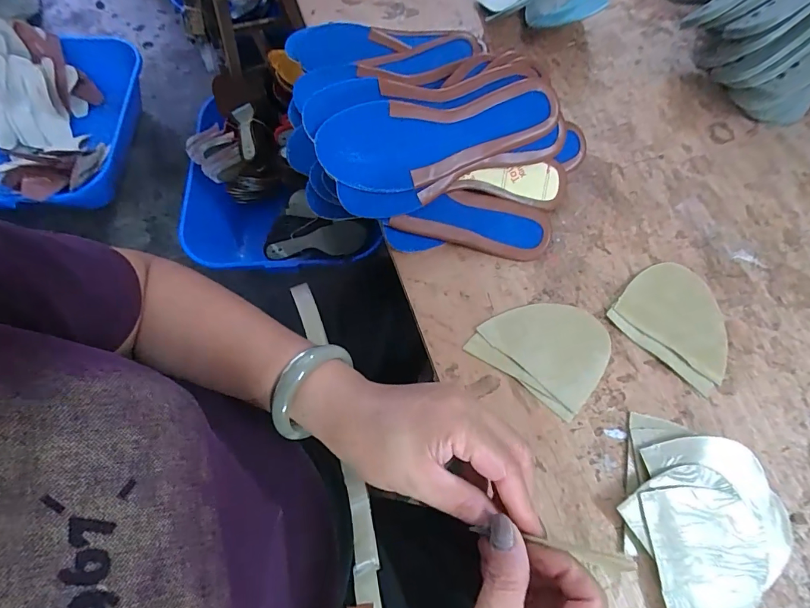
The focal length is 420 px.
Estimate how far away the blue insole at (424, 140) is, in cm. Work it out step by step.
Opposite edges: (314, 146), (557, 111)
Real size ≈ 21.4 cm
Apparent size = √((557 - 314)² + (146 - 111)²) = 246 px
Distance = focal length · real size / apparent size = 420 · 21.4 / 246 = 36.5 cm
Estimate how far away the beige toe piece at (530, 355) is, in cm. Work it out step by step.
Opposite edges: (483, 322), (590, 396)
Real size ≈ 11.4 cm
Apparent size = √((590 - 483)² + (396 - 322)²) = 130 px
Distance = focal length · real size / apparent size = 420 · 11.4 / 130 = 36.8 cm
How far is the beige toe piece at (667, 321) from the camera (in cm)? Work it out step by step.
Opposite edges: (619, 296), (724, 378)
Real size ≈ 12.0 cm
Apparent size = √((724 - 619)² + (378 - 296)²) = 133 px
Distance = focal length · real size / apparent size = 420 · 12.0 / 133 = 37.9 cm
